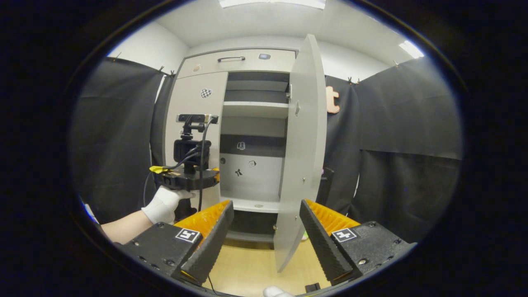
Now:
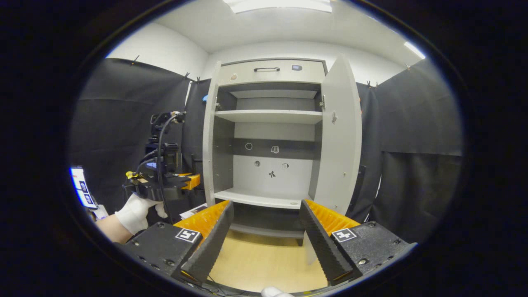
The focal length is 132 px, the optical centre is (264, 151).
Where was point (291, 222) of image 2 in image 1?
[262, 226]
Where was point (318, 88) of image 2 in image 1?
[287, 78]
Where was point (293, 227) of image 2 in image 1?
[264, 230]
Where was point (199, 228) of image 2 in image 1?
on the gripper
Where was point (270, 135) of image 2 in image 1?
[236, 131]
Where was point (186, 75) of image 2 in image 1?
[160, 69]
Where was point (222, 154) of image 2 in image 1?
hidden
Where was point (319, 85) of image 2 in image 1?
[288, 74]
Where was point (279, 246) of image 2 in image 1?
[249, 249]
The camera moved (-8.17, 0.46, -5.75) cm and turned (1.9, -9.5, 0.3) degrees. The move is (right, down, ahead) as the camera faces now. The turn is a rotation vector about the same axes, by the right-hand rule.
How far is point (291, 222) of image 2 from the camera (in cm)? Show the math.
Match in image 1: (262, 226)
Lens distortion: too large to triangulate
Estimated depth ≈ 67.5 cm
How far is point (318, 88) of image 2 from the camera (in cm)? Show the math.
Match in image 1: (287, 78)
Lens distortion: too large to triangulate
Estimated depth ≈ 52.2 cm
